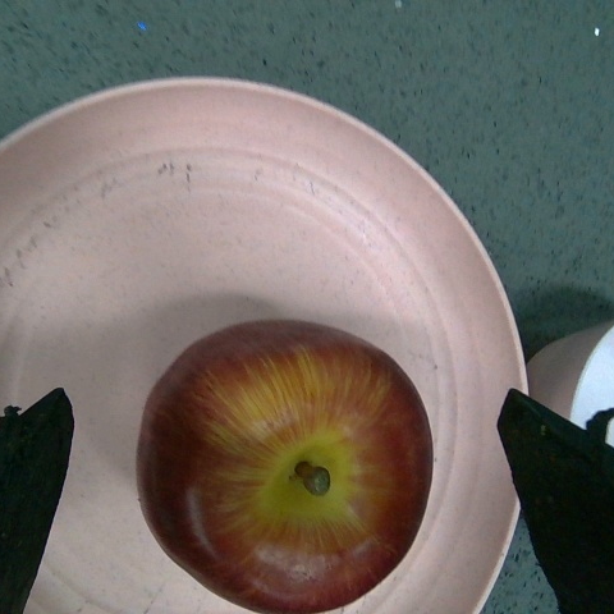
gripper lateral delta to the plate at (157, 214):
Left by 3.7 centimeters
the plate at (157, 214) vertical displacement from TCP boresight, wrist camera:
Up by 0.5 centimeters
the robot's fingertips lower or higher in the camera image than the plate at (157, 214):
Lower
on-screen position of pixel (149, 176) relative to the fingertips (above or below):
Above
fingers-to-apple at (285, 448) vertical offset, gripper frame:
Down by 1.7 centimeters
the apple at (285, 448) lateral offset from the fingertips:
Right by 0.2 centimeters
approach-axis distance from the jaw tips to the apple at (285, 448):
0.6 centimeters
